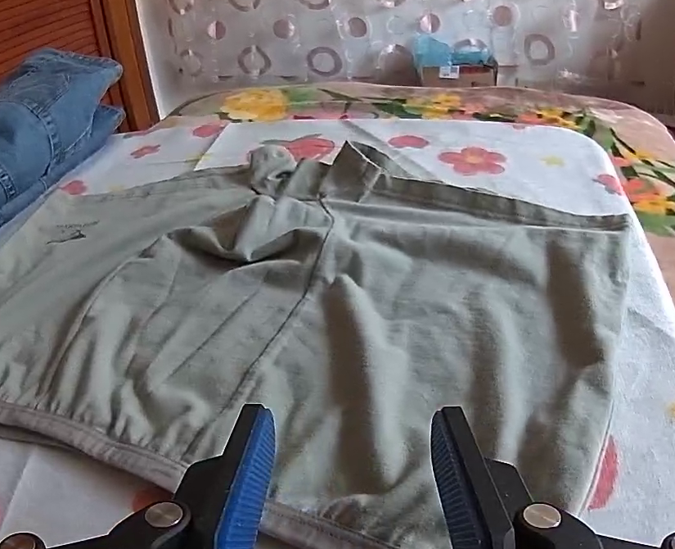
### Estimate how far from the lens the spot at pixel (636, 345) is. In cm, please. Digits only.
22.2

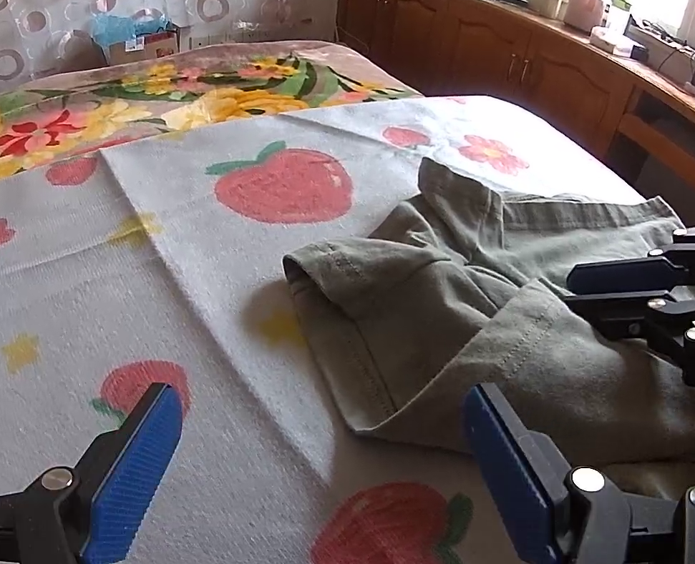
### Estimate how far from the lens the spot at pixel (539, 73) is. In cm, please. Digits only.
117.4

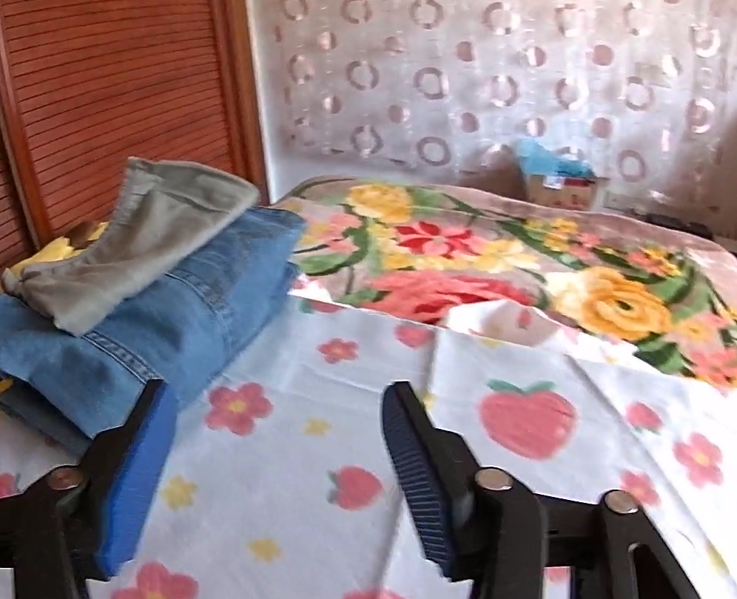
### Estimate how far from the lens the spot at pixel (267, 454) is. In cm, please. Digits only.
28.6

